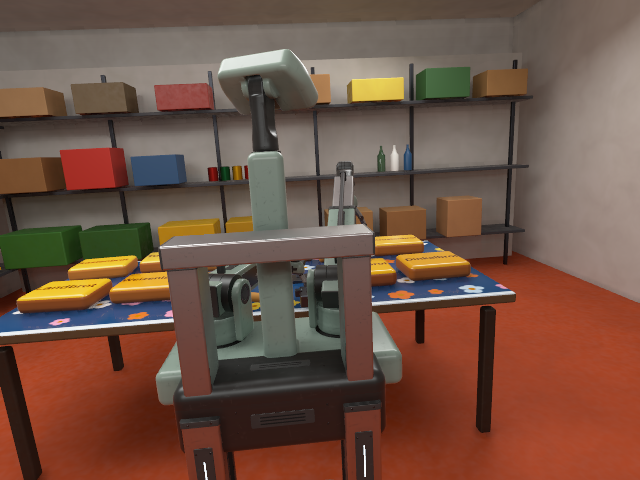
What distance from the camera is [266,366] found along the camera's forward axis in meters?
0.903

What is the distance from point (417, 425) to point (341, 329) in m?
1.549

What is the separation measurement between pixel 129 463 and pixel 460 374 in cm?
200.0

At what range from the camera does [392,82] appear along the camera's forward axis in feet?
13.333

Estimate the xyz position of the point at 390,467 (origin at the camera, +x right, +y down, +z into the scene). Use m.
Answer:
(0.335, 1.079, 1.854)

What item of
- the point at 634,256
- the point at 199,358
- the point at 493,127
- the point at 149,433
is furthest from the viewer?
the point at 493,127

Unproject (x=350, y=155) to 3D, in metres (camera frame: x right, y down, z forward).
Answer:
(0.365, -1.011, 4.676)

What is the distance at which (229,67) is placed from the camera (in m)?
0.860

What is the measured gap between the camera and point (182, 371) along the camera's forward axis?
815mm

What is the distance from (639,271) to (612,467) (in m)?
2.447

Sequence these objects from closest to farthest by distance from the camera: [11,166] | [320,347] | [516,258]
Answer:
[320,347]
[11,166]
[516,258]

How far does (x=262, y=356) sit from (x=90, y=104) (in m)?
3.954

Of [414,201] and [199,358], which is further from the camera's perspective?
[414,201]

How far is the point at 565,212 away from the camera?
174.04 inches

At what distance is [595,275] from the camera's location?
13.269ft

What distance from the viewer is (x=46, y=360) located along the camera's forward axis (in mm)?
3074

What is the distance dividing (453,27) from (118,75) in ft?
13.594

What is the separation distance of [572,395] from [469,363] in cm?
61.0

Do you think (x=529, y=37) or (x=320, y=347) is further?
(x=529, y=37)

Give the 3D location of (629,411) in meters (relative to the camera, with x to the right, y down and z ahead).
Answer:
(1.701, 0.943, 2.148)

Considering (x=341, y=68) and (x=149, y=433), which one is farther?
(x=341, y=68)

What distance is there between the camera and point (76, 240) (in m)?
4.263

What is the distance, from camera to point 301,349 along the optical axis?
997 millimetres
